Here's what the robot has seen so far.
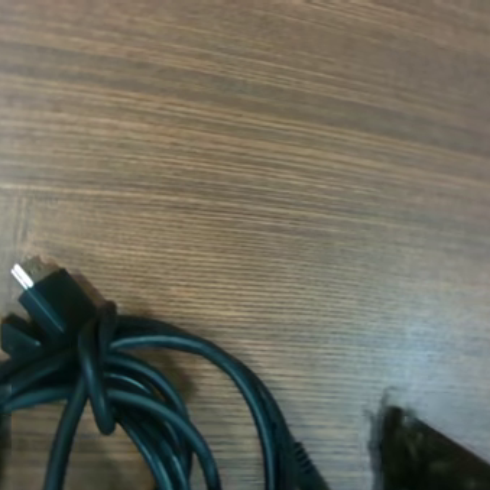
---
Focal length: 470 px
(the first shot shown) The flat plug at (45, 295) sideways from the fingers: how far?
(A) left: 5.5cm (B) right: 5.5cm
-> A
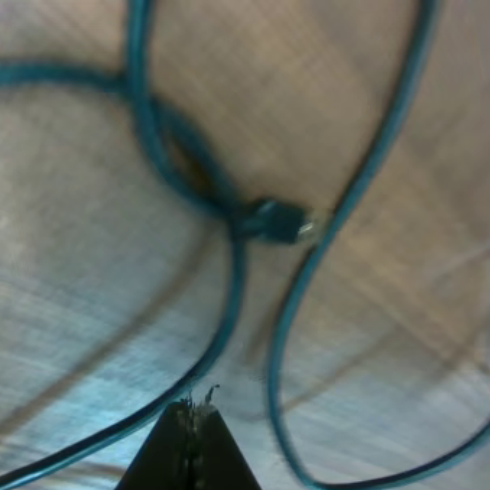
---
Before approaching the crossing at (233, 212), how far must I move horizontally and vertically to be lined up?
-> Right: 1.2cm, up: 1.9cm
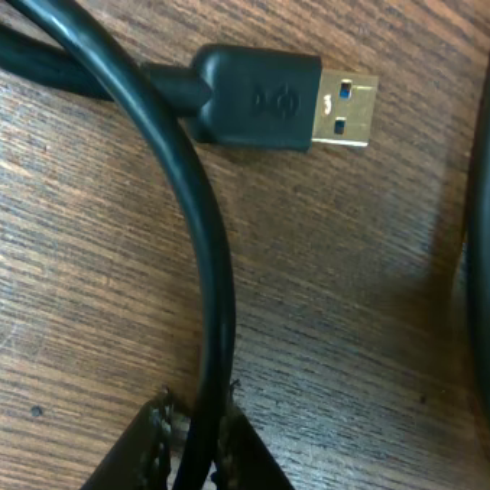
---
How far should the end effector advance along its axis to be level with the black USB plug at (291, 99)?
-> 1.1cm
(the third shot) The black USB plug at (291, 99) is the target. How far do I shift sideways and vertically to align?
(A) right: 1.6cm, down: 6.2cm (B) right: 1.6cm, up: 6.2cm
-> B
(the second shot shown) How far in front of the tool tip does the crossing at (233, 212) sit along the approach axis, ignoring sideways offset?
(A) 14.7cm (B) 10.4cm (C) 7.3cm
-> C
